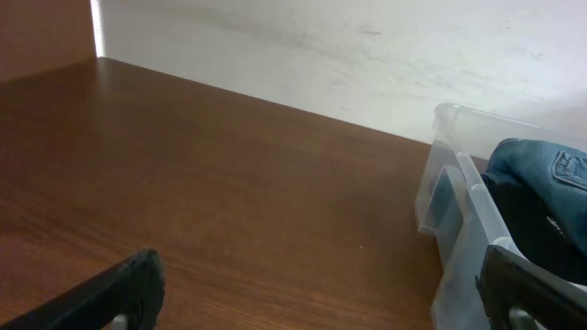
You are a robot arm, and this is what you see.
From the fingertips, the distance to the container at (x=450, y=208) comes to 27.4 centimeters.
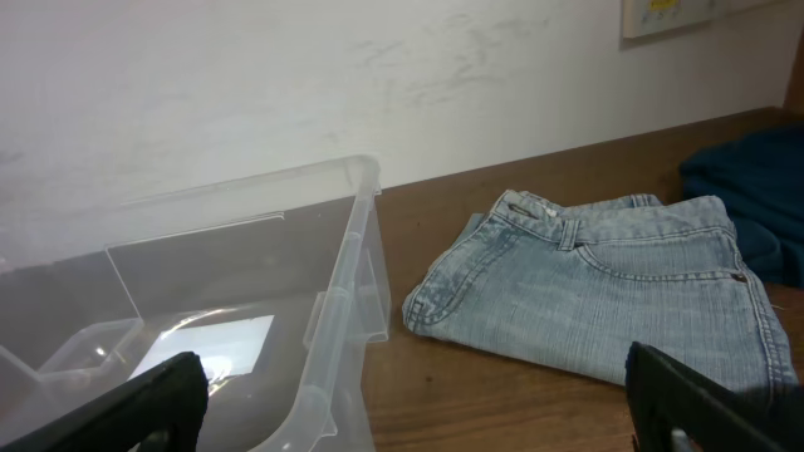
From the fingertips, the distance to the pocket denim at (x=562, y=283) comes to 24.5 centimeters.
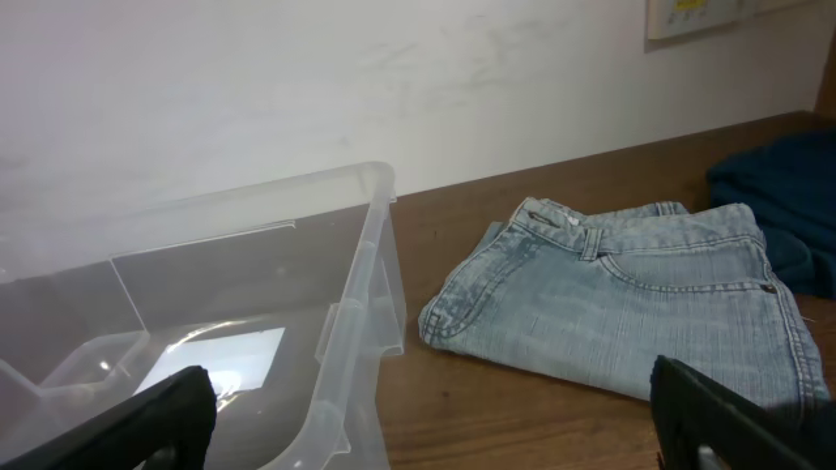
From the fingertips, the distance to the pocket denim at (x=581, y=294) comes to 24.5 centimeters.
